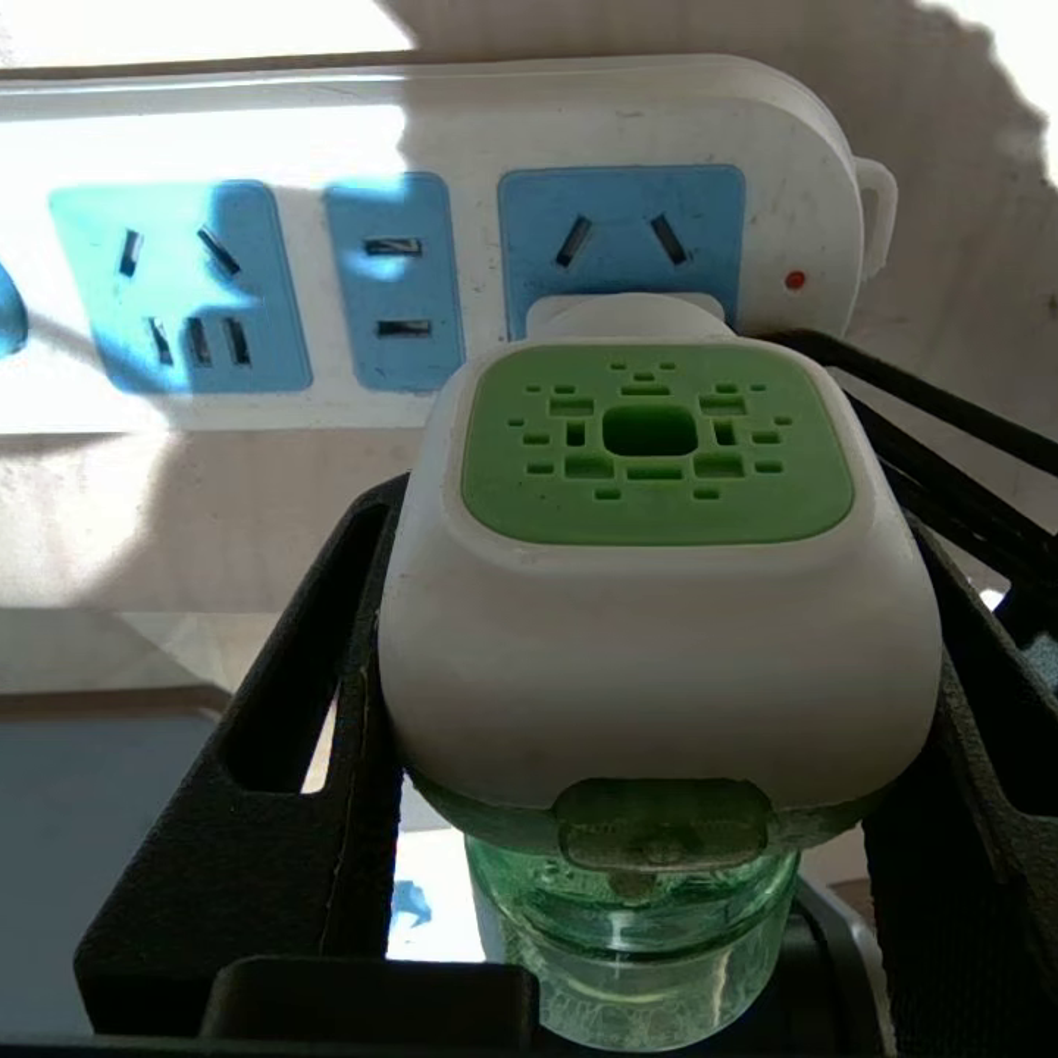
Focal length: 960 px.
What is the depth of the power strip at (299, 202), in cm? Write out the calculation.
Physical size ≈ 6.0 cm
Endpoints: (294, 72), (308, 426)
Apparent size = sqrt((308 - 294)^2 + (426 - 72)^2) = 354 px
Depth = focal length * physical size / apparent size = 960 * 6.0 / 354 = 16.3 cm
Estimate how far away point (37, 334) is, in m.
0.173
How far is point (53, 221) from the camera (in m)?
0.161
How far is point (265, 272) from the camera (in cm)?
16.3
